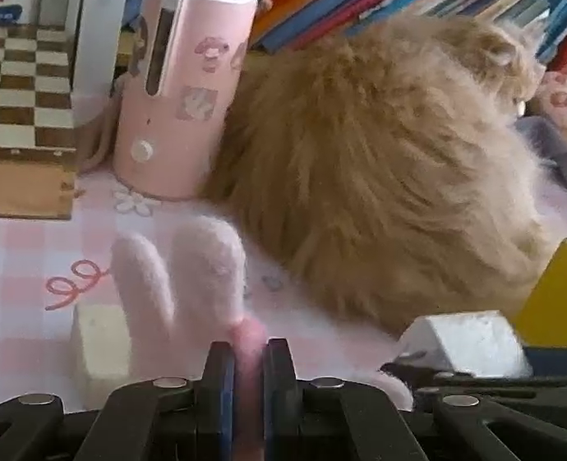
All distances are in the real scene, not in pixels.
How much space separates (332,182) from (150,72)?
150 millimetres

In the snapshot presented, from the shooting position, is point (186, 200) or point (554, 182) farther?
point (554, 182)

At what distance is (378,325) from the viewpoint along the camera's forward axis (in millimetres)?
420

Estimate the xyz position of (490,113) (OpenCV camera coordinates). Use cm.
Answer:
(17.4, -9.7, 49.0)

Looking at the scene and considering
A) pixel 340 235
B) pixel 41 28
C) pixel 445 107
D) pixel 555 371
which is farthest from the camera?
pixel 41 28

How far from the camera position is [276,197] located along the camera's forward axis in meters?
0.437

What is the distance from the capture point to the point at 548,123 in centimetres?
76.3

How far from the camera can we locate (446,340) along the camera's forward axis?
26.3 cm

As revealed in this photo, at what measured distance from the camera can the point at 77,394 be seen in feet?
0.998

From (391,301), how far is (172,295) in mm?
272

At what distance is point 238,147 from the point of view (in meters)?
0.464

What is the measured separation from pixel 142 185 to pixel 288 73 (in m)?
0.145

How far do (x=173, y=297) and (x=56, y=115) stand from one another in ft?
1.121

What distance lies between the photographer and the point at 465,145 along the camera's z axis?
16.95 inches

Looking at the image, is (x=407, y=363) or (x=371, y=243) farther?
(x=371, y=243)

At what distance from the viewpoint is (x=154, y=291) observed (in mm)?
153

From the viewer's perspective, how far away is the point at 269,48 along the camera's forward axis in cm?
70.0

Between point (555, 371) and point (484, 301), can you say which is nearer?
point (555, 371)

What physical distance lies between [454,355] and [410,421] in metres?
0.174

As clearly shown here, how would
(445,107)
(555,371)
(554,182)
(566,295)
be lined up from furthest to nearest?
(554,182), (445,107), (566,295), (555,371)

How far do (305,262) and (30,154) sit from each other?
20.1cm

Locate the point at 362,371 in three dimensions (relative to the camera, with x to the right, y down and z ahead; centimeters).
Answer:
(5.1, 9.0, 38.2)

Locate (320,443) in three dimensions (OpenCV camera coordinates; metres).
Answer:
(0.006, 0.034, 0.094)
